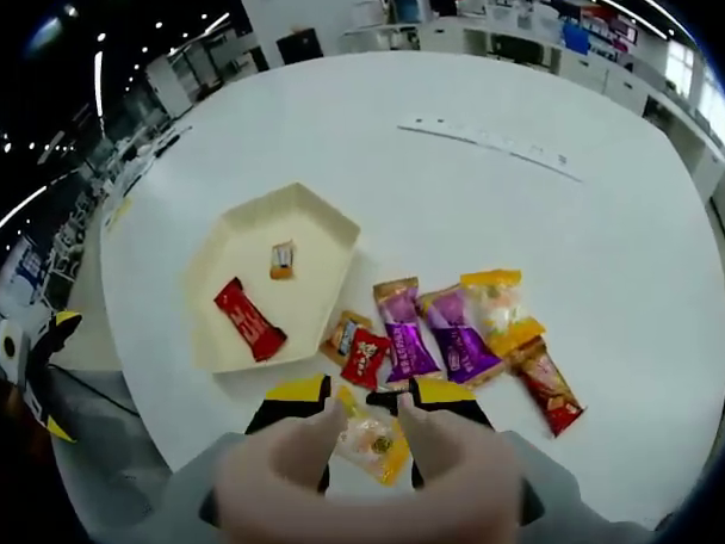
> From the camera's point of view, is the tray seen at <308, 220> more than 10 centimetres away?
yep
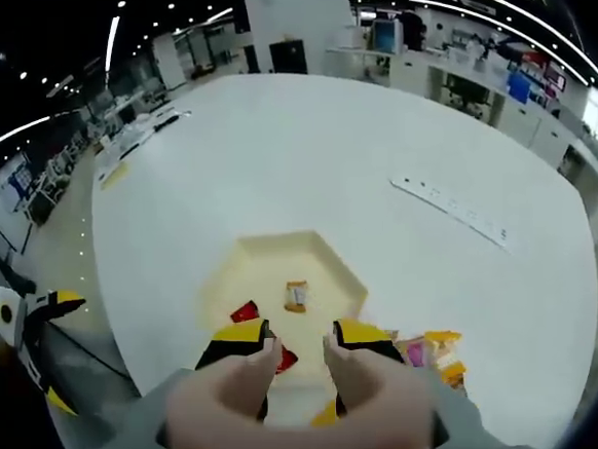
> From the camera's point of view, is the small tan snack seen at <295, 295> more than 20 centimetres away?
yep
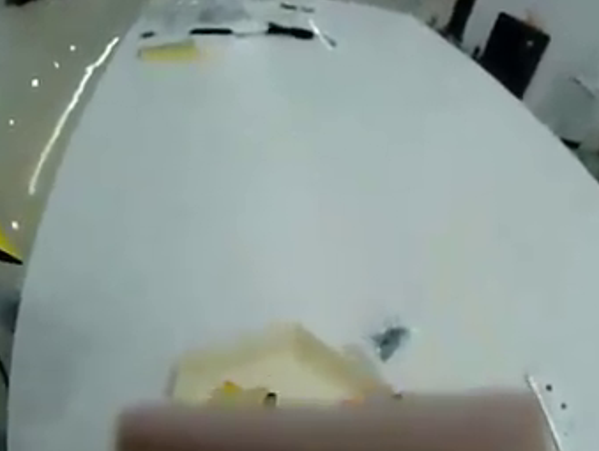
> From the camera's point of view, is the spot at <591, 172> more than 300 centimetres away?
nope
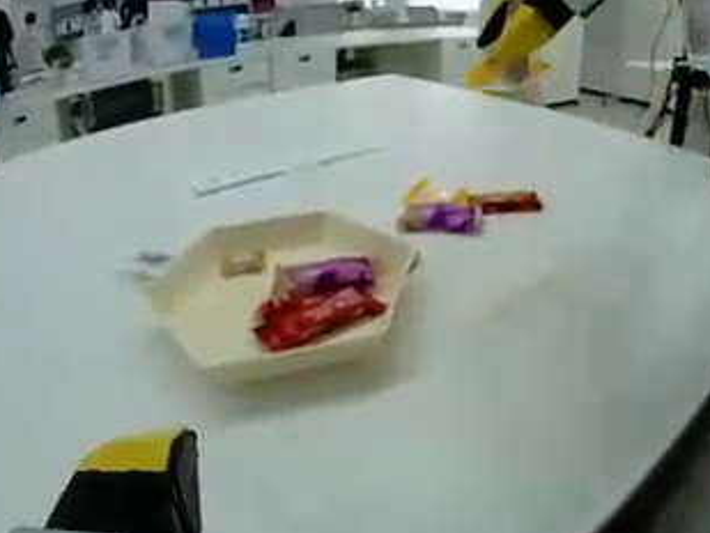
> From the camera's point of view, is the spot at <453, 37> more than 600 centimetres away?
nope
